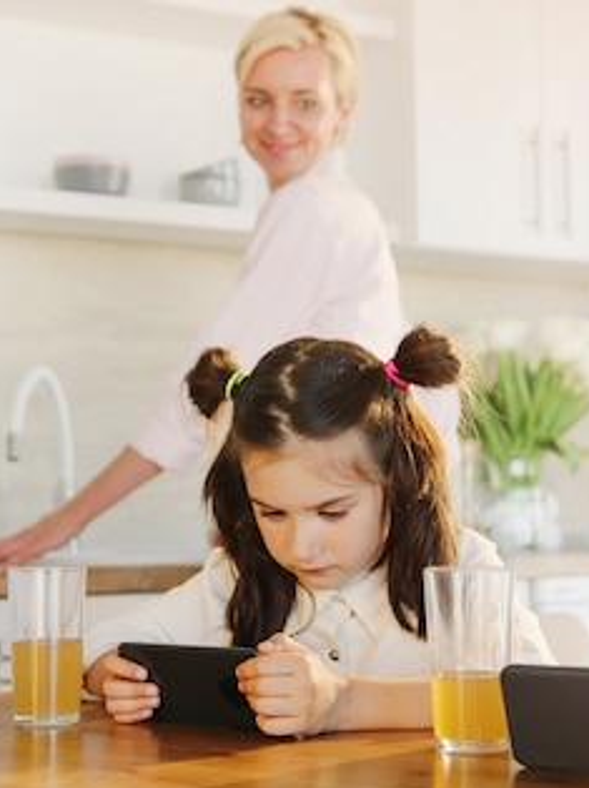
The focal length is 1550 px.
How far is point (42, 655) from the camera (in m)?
1.280
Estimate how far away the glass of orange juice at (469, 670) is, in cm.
108.3
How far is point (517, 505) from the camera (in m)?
3.240
